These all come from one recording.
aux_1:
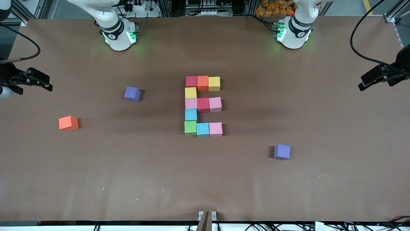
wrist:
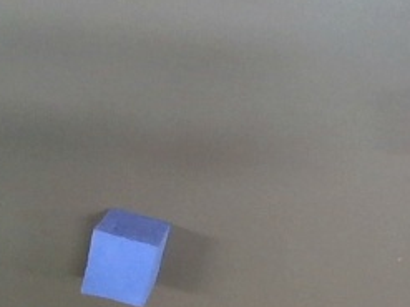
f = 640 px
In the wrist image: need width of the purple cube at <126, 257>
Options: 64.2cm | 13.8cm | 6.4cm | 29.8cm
6.4cm
